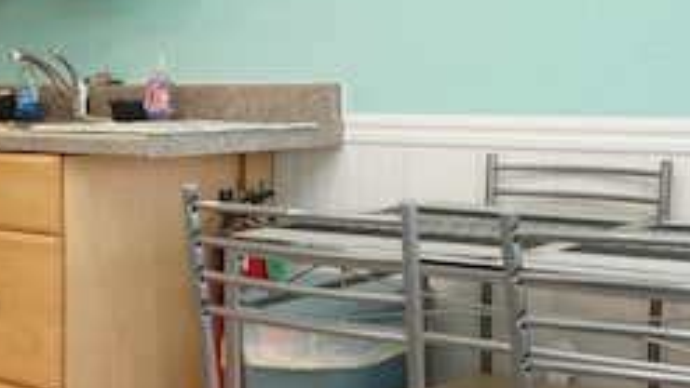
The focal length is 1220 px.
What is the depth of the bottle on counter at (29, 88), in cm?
329.7
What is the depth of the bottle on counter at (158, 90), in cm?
300.1
